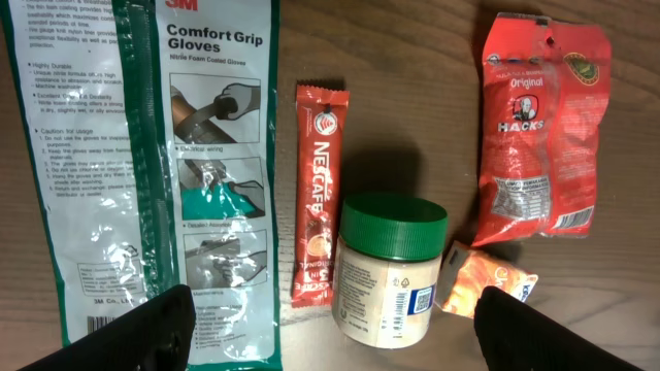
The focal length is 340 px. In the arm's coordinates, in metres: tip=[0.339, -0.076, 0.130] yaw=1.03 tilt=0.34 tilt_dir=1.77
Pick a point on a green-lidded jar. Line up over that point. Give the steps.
Green-lidded jar: pixel (393, 230)
Going straight down, the gripper lands at: (279, 189)
Error right in the picture ≈ 0.055 m
Error up in the picture ≈ -0.010 m
Picture right, in the arm's axes = (cos(yaw), sin(yaw)) = (cos(1.03), sin(1.03)) = (0.515, 0.857)
Picture up, in the arm's axes = (-sin(yaw), cos(yaw)) = (-0.857, 0.515)
Move = error right × picture right + error up × picture up = 0.055 × (0.515, 0.857) + (-0.010) × (-0.857, 0.515) = (0.037, 0.042) m
Target = tip + move = (0.339, -0.076) + (0.037, 0.042) = (0.376, -0.034) m
Distance to move = √(0.037² + 0.042²) = 0.056 m
Lined up before moving (within 0.02 m)? 0.056 ≥ 0.02, so no
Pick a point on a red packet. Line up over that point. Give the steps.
Red packet: pixel (322, 103)
Going straight down, the gripper lands at: (279, 189)
Error right in the picture ≈ 0.027 m
Error up in the picture ≈ 0.057 m
Picture right, in the arm's axes = (cos(yaw), sin(yaw)) = (cos(1.03), sin(1.03)) = (0.515, 0.857)
Picture up, in the arm's axes = (-sin(yaw), cos(yaw)) = (-0.857, 0.515)
Move = error right × picture right + error up × picture up = 0.027 × (0.515, 0.857) + 0.057 × (-0.857, 0.515) = (-0.035, 0.052) m
Target = tip + move = (0.339, -0.076) + (-0.035, 0.052) = (0.304, -0.024) m
Distance to move = √((-0.035)² + 0.052²) = 0.063 m
Lined up before moving (within 0.02 m)? 0.063 ≥ 0.02, so no
